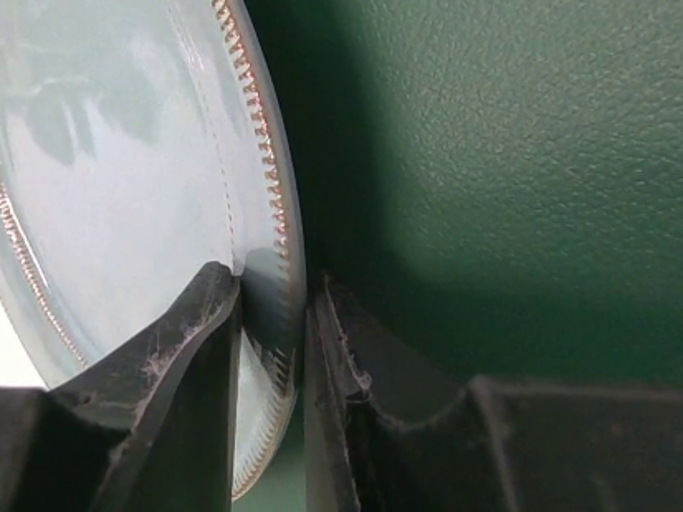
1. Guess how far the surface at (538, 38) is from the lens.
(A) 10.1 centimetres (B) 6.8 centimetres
(A)
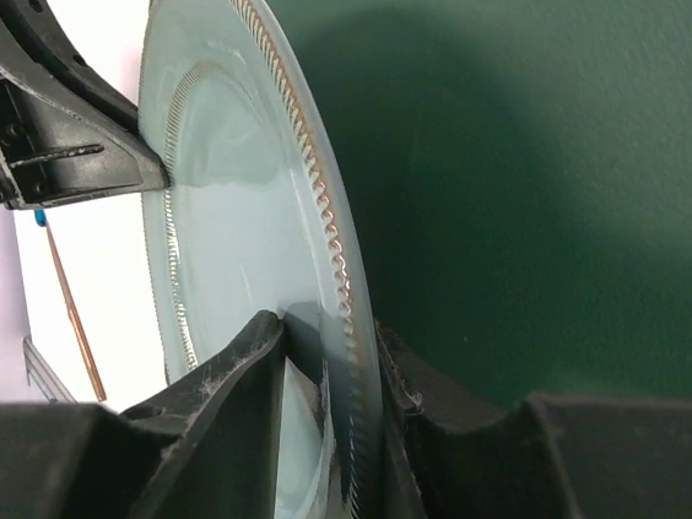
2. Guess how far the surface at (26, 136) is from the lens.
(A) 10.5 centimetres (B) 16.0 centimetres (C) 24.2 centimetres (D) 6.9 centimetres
(C)
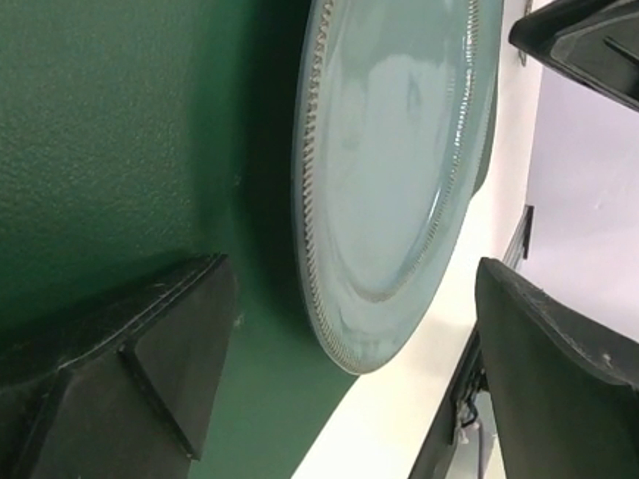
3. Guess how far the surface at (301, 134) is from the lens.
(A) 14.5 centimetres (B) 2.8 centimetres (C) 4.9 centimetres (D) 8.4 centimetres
(A)
